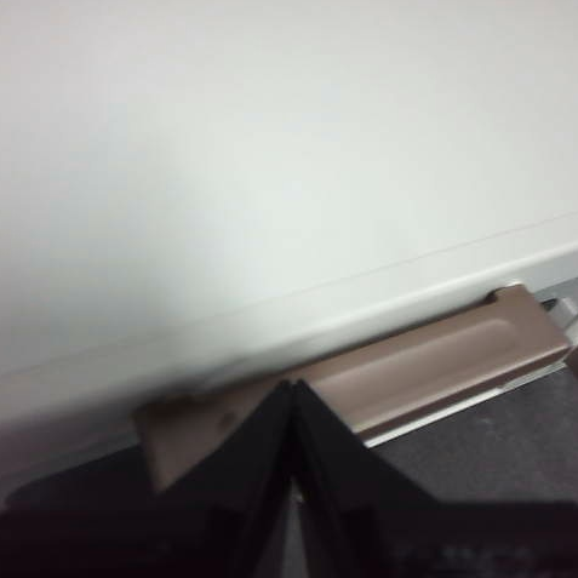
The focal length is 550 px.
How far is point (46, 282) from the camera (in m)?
0.153
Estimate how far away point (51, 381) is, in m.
0.138
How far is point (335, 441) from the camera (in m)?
0.097
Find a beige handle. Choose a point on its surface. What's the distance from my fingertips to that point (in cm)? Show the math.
Where the fingertips would meet: at (296, 420), depth ≈ 12.3 cm
Beige handle: at (405, 377), depth ≈ 16.3 cm
Forward = object depth - fingertip depth = 16.3 - 12.3 = 4.0 cm
Right of the fingertips ≈ 3.3 cm
Down from the fingertips ≈ -0.3 cm
Distance = √(forward² + right² + down²) = √(4.0² + 3.3² + (-0.3)²) = 5.2 cm
